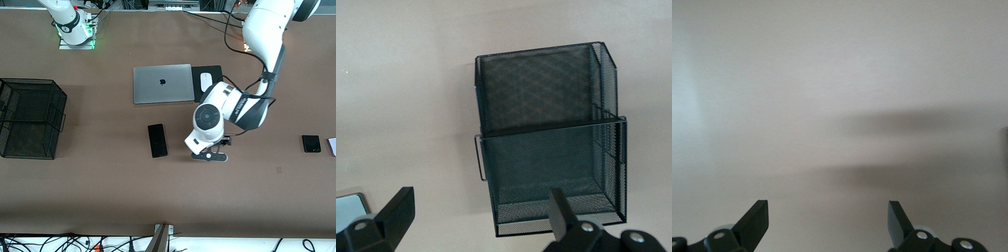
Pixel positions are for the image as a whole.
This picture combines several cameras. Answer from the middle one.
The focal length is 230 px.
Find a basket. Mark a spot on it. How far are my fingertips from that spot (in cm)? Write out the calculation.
Where the fingertips would meet: at (484, 193), depth ~ 16.4 cm
Basket: at (545, 145), depth ~ 54.2 cm
Ahead = object depth - fingertip depth = 54.2 - 16.4 = 37.8 cm
Right of the fingertips ~ 12.0 cm
Down from the fingertips ~ 2.4 cm
Distance = sqrt(ahead**2 + right**2 + down**2) = sqrt(37.8**2 + 12.0**2 + 2.4**2) = 39.7 cm
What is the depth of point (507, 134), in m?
0.385
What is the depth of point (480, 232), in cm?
60.4
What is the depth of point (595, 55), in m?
0.465
